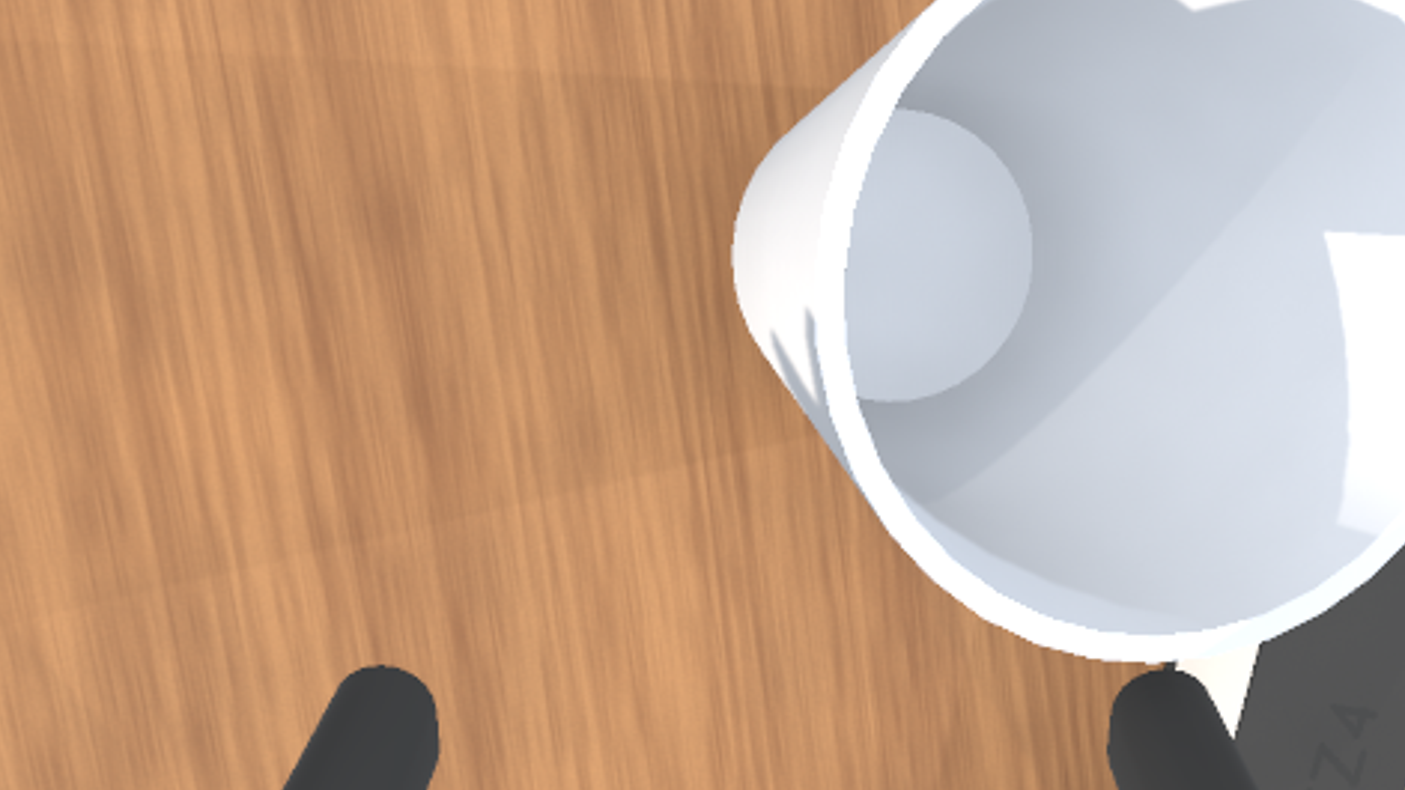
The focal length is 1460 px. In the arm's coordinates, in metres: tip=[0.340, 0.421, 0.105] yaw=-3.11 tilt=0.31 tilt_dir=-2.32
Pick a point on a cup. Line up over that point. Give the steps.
Cup: at (1146, 275)
Spot straight below the gripper: (658, 541)
Offset right in the picture ≈ 0.070 m
Offset up in the picture ≈ 0.048 m
Picture right, in the arm's axes = (cos(yaw), sin(yaw)) = (cos(-3.11), sin(-3.11)) = (-1.000, -0.032)
Picture up, in the arm's axes = (-sin(yaw), cos(yaw)) = (0.032, -1.000)
Move = offset right × picture right + offset up × picture up = 0.070 × (-1.000, -0.032) + 0.048 × (0.032, -1.000) = (-0.068, -0.050) m
Goal = tip + move = (0.340, 0.421) + (-0.068, -0.050) = (0.272, 0.371) m
Distance to move = √((-0.068)² + (-0.050)²) = 0.084 m
Lined up before moving (within 0.02 m)? 0.084 ≥ 0.02, so no
